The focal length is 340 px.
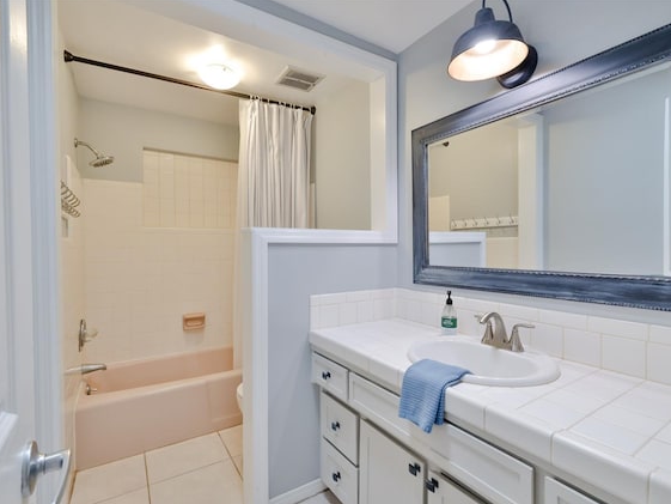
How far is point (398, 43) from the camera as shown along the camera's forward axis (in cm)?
192

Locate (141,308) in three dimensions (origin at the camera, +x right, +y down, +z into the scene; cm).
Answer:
(-165, 48, 291)

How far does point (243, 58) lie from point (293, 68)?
319mm

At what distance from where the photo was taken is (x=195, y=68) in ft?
7.46

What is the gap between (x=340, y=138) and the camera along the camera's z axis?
260cm

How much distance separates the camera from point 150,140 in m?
2.95

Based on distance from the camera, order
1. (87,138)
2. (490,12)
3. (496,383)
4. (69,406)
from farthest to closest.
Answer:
1. (87,138)
2. (69,406)
3. (490,12)
4. (496,383)

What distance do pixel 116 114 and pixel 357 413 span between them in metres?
2.93

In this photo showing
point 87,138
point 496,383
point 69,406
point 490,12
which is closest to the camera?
point 496,383

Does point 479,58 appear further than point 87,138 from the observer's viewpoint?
No

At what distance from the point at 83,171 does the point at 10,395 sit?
2.75 meters

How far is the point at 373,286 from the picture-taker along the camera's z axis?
199cm

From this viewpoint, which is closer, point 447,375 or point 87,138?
point 447,375

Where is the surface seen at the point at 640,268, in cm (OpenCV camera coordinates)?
(98, 5, 110)

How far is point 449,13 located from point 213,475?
2.80 metres

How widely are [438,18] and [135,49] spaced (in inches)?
68.5

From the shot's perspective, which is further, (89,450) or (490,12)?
(89,450)

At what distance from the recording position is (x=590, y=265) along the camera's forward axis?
122cm

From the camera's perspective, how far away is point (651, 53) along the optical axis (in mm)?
1058

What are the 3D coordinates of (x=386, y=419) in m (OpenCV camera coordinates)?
(0.19, 0.63, 1.29)

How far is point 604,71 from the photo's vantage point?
1.16 meters

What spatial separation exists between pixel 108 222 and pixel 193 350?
51.6 inches

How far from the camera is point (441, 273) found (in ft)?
5.79
